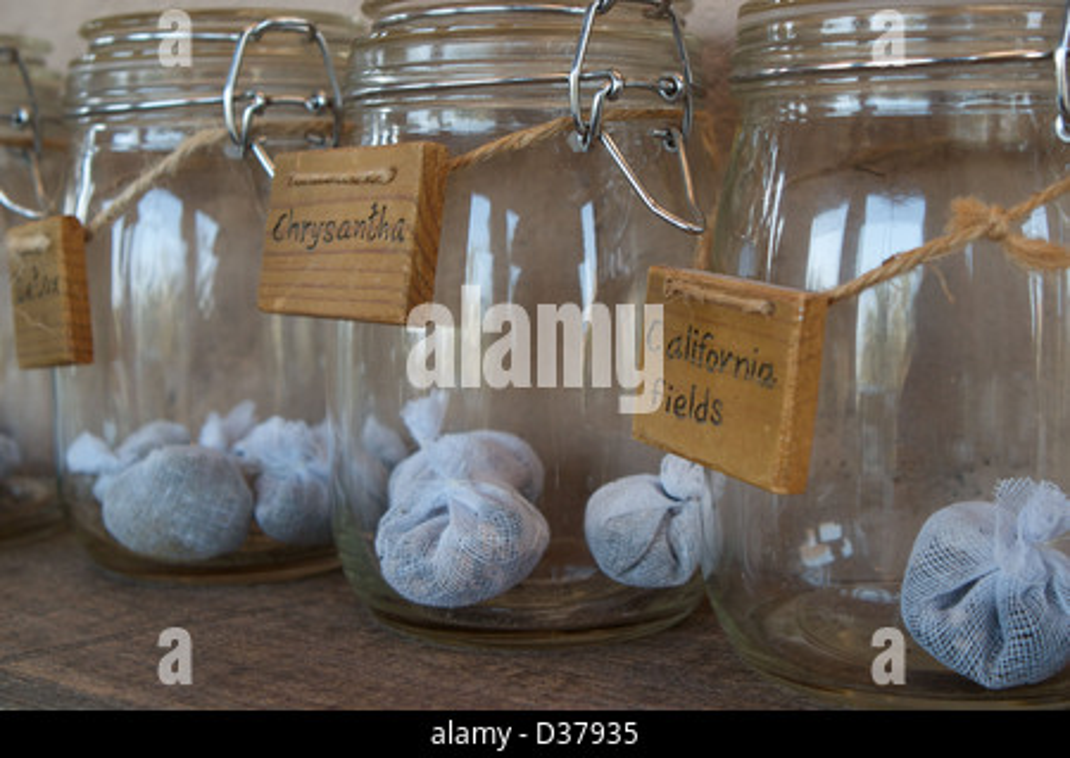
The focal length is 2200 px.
[request] Estimate the physical length of the glass jar lid at (205, 62) from the picture. (Unit: inches)
[reply] about 3.5 inches
[request] Estimate the physical length of the glass jar at (186, 300) from the picture. (Unit: inches)
[reply] about 6.8 inches
[request] Hey, how wide's the wooden label tag at (735, 376) in inches?
[reply] about 2.1 inches
